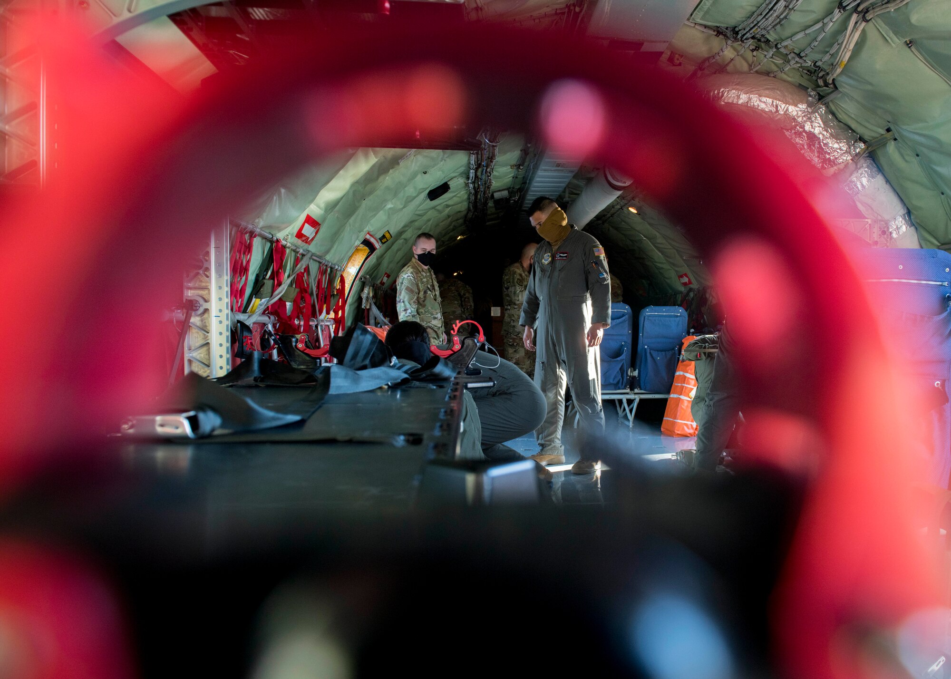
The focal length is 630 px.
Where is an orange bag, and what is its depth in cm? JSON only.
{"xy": [681, 399], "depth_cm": 406.0}
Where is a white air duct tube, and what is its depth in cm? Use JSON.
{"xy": [596, 196], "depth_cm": 459.8}
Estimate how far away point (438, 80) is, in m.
1.302
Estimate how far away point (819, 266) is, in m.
1.154
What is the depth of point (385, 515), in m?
0.999
